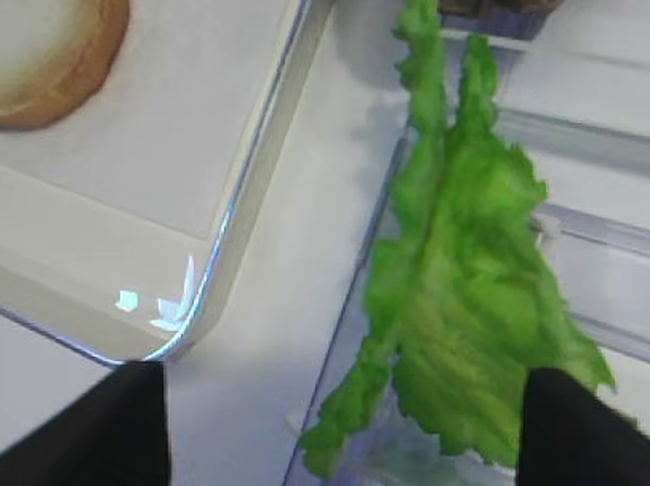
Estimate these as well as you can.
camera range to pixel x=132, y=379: 10.9cm.
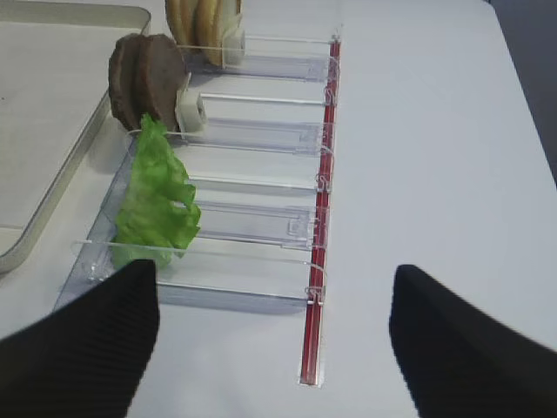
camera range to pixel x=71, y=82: 46.8cm.
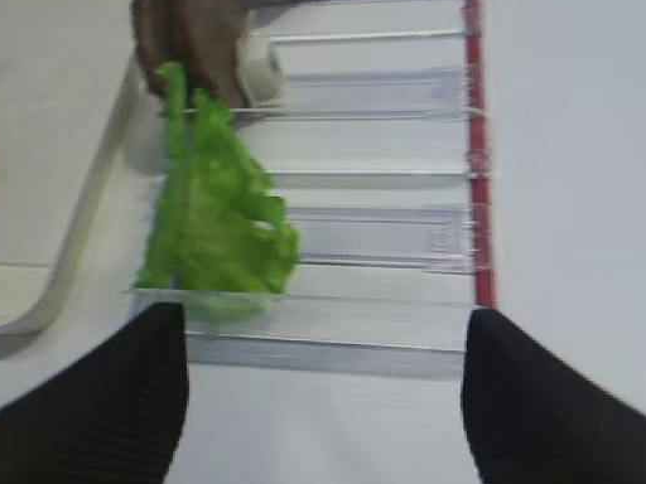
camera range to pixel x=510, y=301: 30.7cm.
